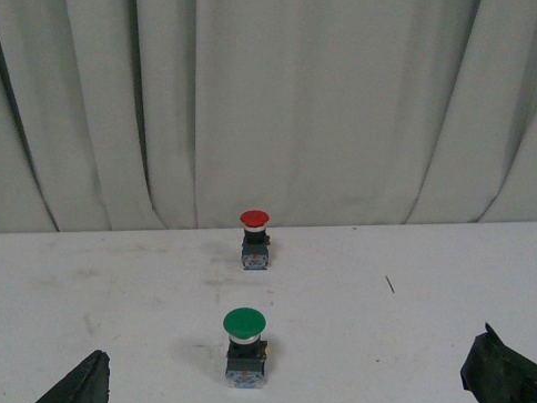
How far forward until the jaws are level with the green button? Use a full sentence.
Moving straight along its axis, the tool tip reaches the level of the green button after 234 mm.

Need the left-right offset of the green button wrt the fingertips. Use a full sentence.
The lateral shift required before the jaws line up with the green button is 2 mm to the left.

